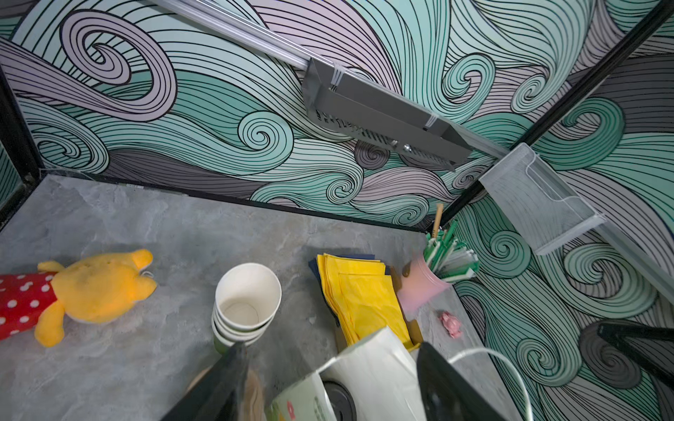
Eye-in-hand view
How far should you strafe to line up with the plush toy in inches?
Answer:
left: 13.7 inches
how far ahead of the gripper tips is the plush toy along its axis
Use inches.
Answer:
8.3 inches
